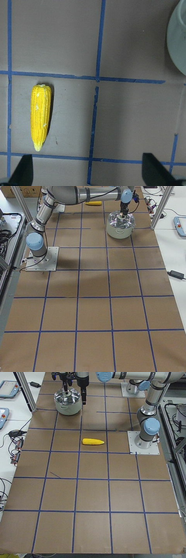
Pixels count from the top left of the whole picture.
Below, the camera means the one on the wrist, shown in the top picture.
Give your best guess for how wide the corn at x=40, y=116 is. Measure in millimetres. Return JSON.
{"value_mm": 46}
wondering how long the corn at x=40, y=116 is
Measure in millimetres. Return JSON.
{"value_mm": 178}
